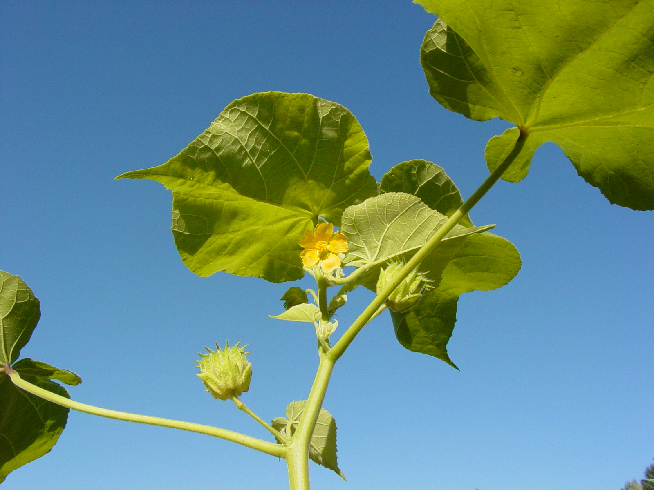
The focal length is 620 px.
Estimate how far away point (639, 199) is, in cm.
27.8
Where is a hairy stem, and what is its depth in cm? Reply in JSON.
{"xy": [147, 419], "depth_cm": 23.3}
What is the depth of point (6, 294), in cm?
32.4
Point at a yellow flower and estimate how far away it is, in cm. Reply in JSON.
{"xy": [323, 247], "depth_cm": 27.3}
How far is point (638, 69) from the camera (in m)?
0.228
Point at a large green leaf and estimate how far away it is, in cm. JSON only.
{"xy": [263, 182], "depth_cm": 27.9}
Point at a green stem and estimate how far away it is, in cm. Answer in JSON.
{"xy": [425, 251], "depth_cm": 23.7}
